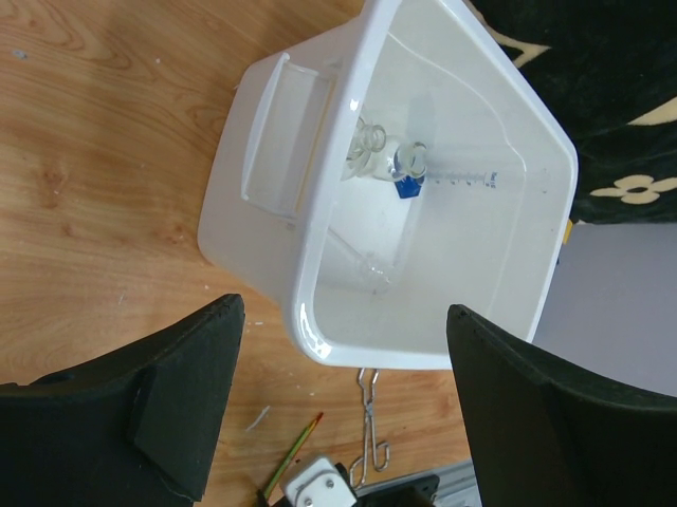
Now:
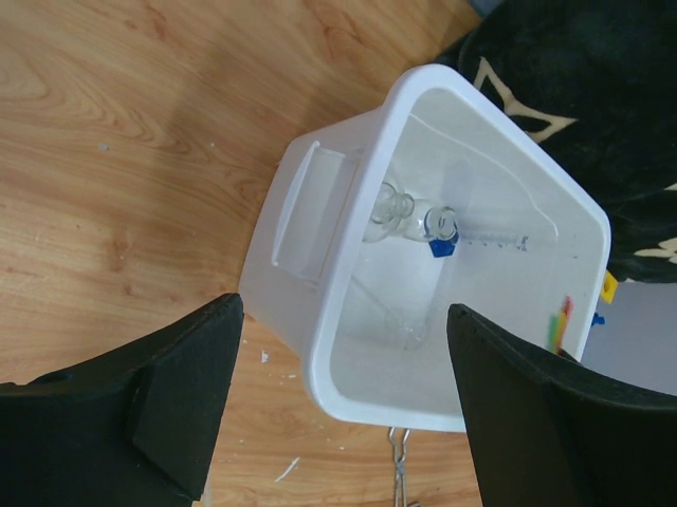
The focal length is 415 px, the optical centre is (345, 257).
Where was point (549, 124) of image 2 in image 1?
[522, 52]
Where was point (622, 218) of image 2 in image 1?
[584, 155]
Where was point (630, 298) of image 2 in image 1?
[583, 240]
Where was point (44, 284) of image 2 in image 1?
out of view
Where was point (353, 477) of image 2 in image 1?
[324, 422]
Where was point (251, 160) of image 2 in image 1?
[204, 82]
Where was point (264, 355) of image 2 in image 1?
hidden
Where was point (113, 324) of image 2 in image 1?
[52, 270]
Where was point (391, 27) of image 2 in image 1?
out of view
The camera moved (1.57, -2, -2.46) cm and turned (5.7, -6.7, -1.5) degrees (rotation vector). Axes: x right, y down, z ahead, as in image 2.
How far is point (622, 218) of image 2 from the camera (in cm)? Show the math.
In image 1: (584, 155)
Lens distortion: small
Without the rotation = (584, 155) rotated by (-5.7, 6.7, 1.5) degrees = (650, 199)
Disparity in x = 650 − 622 = 28 px
Pixels from centre = 650 − 345 = 305 px
Depth = (focal length × move right − pixels from centre × move ahead) / disparity = (415 × 1.57 − 305 × (-2.46)) / 28 = (651.55 − (-750.3)) / 28 = 1401.85 / 28 = 50.1 cm
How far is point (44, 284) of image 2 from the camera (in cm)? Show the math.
In image 1: out of view, so can't triangulate
Estimated depth ≈ 29.9 cm
